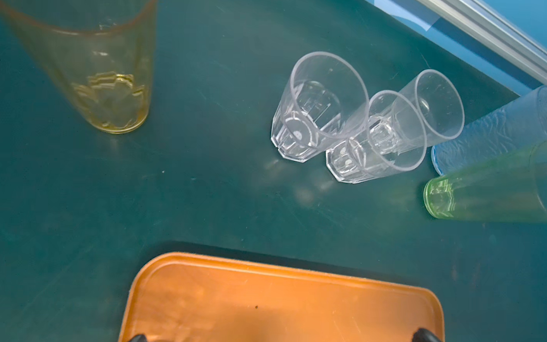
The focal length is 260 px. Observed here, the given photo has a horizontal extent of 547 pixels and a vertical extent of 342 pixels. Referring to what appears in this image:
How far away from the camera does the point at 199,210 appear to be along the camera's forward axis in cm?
26.2

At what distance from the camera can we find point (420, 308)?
328 millimetres

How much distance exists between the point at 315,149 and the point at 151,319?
0.213 m

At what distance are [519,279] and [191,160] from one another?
1.855 ft

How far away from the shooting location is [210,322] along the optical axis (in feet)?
0.768

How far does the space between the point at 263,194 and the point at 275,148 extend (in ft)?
0.180

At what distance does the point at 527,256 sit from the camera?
0.451 metres

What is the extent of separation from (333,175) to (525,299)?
41.5 cm

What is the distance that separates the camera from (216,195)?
27.2 cm

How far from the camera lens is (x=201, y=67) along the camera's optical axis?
11.99 inches

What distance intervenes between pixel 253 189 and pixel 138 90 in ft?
0.458

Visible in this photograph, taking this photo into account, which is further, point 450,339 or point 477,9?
point 477,9

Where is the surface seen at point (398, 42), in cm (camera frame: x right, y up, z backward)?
(21.2, 20.1, -45.5)

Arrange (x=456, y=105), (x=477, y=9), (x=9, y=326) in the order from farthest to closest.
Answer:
(x=477, y=9)
(x=456, y=105)
(x=9, y=326)

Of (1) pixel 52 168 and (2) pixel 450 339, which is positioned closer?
(1) pixel 52 168

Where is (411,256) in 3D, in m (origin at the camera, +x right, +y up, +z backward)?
(0.191, -0.113, -0.348)

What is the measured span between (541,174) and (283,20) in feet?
1.140

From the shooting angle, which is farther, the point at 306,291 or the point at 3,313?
the point at 306,291

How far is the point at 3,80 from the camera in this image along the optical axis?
9.10 inches

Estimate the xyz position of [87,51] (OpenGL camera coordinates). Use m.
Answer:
(-0.098, 0.058, -0.144)

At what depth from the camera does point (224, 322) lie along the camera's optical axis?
23.8cm

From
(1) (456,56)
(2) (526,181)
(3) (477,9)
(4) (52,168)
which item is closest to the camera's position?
(4) (52,168)

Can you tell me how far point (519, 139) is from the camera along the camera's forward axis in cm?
30.9
